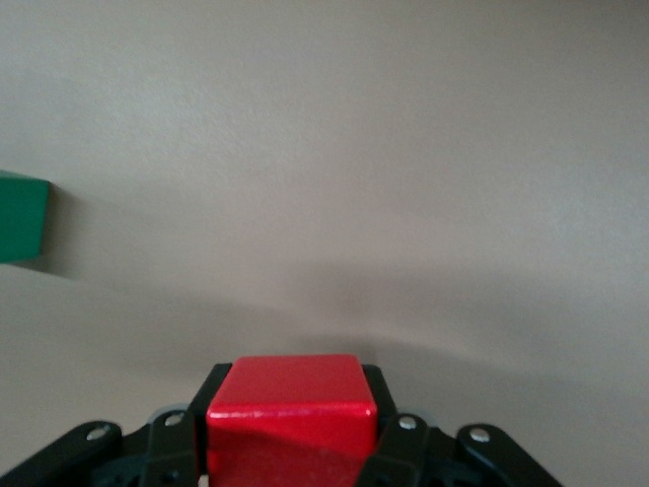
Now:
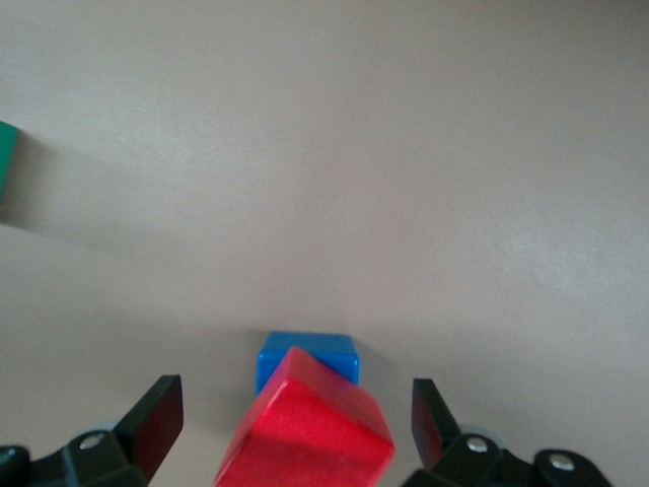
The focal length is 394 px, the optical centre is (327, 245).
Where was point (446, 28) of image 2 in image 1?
[472, 41]
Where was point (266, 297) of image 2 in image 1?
[297, 331]
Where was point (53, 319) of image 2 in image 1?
[102, 358]
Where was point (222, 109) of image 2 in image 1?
[241, 147]
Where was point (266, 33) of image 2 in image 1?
[279, 63]
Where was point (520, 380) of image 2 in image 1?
[551, 400]
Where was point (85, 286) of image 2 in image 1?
[127, 327]
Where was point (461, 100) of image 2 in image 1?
[490, 120]
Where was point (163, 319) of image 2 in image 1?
[202, 354]
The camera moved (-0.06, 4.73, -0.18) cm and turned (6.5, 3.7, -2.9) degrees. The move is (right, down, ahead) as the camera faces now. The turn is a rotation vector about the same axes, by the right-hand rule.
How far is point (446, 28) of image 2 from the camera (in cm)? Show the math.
Same point in image 1: (472, 41)
Lens distortion: small
Corrected for the turn = (472, 41) rotated by (-6.5, -3.7, 2.9) degrees = (446, 105)
Shift in y = 105 - 28 = 77 px
Pixels from centre = 105 - 245 = -140 px
Depth = (focal length · move down - pixels from centre · move ahead) / shift = (394 · 4.73 - (-140) · (-0.18)) / 77 = (1863.62 - 25.2) / 77 = 1838.42 / 77 = 23.9 cm
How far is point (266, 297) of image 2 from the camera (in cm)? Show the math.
Same point in image 1: (297, 331)
Lens distortion: small
Corrected for the turn = (297, 331) rotated by (-6.5, -3.7, 2.9) degrees = (264, 378)
Shift in y = 378 - 297 = 81 px
Pixels from centre = 378 - 245 = 133 px
Depth = (focal length · move down - pixels from centre · move ahead) / shift = (394 · 4.73 - 133 · (-0.18)) / 81 = (1863.62 - (-23.94)) / 81 = 1887.56 / 81 = 23.3 cm
